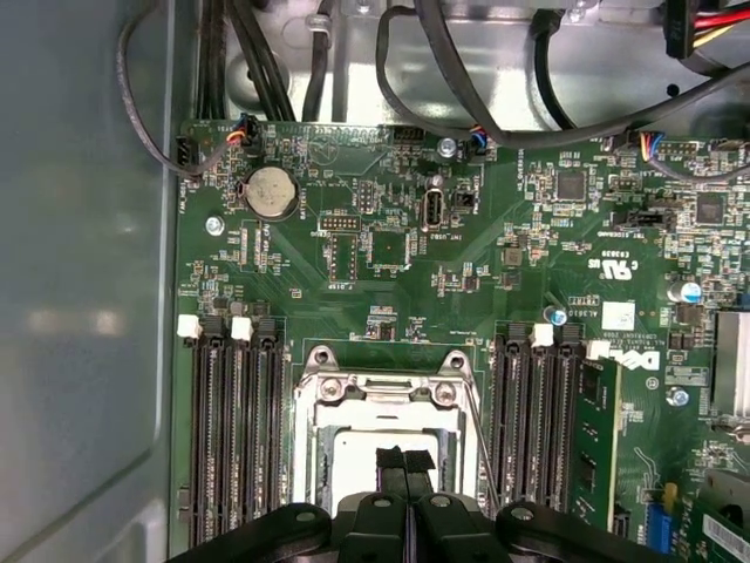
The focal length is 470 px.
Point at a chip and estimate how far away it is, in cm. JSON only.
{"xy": [709, 205], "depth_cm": 18.9}
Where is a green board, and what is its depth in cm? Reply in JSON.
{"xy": [349, 276], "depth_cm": 19.2}
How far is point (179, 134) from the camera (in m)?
0.19
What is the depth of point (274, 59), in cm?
20.2
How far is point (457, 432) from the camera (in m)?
0.19
